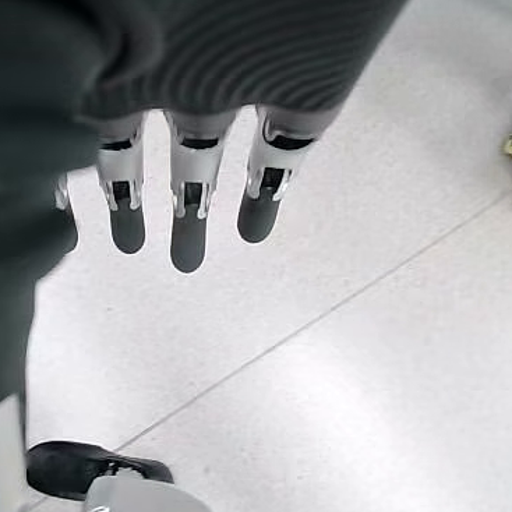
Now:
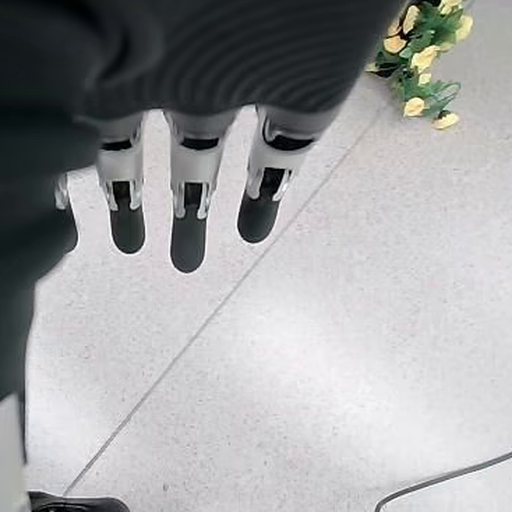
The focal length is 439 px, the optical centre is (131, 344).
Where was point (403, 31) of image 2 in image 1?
out of view
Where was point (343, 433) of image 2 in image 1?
[377, 475]
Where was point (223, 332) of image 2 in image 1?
[298, 353]
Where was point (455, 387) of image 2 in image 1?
[490, 466]
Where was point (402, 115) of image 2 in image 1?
out of view
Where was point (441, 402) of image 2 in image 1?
[473, 475]
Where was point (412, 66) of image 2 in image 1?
out of view
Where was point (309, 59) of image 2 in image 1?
on the gripper
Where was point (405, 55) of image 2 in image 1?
out of view
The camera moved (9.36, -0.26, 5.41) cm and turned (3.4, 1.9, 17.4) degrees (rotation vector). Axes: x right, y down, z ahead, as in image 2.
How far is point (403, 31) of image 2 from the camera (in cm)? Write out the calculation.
Same point in image 1: out of view, so can't triangulate
Estimated depth ≈ 59.3 cm
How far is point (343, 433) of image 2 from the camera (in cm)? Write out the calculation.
Same point in image 1: (377, 475)
Lens distortion: small
Without the rotation = (377, 475) rotated by (-3.4, -1.9, -17.4) degrees = (393, 423)
Shift in x = 393 − 343 = 50 px
Pixels from centre = 393 − 131 = 262 px
Depth = (focal length × move right − pixels from centre × move ahead) / shift = (439 × 9.36 − 262 × 5.41) / 50 = (4109.04 − 1417.42) / 50 = 2691.62 / 50 = 53.8 cm
